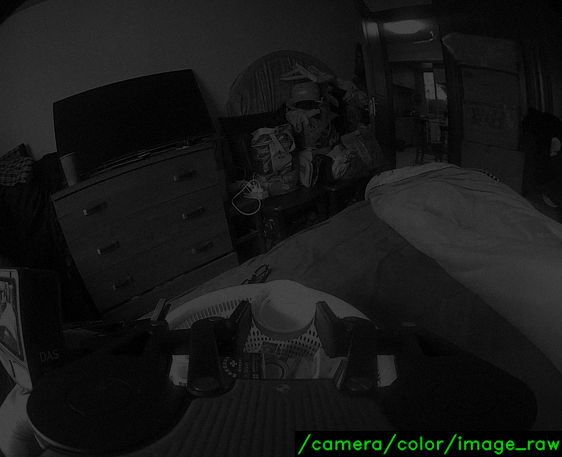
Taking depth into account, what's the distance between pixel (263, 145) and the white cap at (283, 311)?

~153.5 cm

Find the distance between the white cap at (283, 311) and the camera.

~12.6 cm

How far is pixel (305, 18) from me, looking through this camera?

~166.7 cm

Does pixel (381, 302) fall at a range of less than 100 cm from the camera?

yep

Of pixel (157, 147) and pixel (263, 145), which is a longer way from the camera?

pixel (263, 145)

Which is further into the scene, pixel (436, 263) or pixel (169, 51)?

pixel (169, 51)

